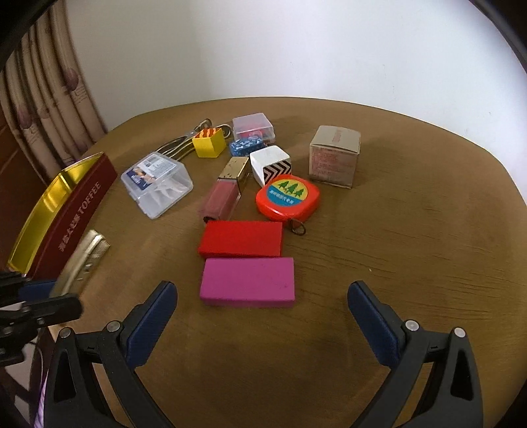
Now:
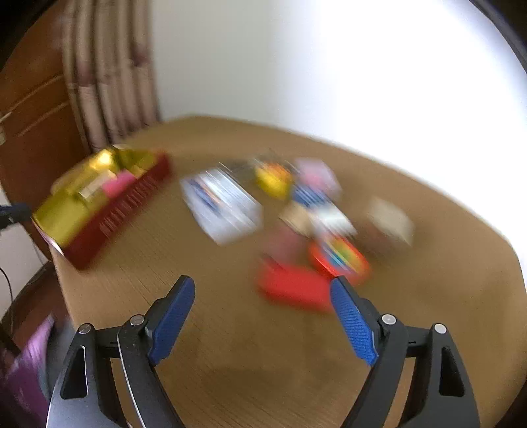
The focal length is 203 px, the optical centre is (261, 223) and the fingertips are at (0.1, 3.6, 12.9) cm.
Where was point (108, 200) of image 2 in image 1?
[61, 218]
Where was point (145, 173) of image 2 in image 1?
[87, 181]
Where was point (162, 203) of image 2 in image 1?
[112, 204]
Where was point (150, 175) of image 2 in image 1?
[96, 183]
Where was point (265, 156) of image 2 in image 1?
[202, 126]
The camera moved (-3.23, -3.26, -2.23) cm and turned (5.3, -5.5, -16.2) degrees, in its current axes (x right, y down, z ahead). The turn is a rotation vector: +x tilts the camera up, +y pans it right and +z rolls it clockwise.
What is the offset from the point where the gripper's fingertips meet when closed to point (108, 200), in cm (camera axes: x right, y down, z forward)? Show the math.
Same point in image 1: (61, 218)
Lens distortion: too large to triangulate
Depth: about 22.4 cm
Right of the camera: about -21.7 cm
Down from the camera: about -3.3 cm
From the fingertips = (right, down, depth) - fingertips = (-21.7, -3.3, 22.4) - (0.1, 3.6, 12.9) = (-21.8, -6.9, 9.5) cm
Between the fingers? no
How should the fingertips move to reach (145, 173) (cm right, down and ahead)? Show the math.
Same point in image 1: (87, 181)
Lens distortion: too large to triangulate
Depth: about 27.7 cm
Right of the camera: about -18.6 cm
Down from the camera: about -7.9 cm
From the fingertips = (right, down, depth) - fingertips = (-18.6, -7.9, 27.7) - (0.1, 3.6, 12.9) = (-18.7, -11.5, 14.8) cm
Between the fingers? no
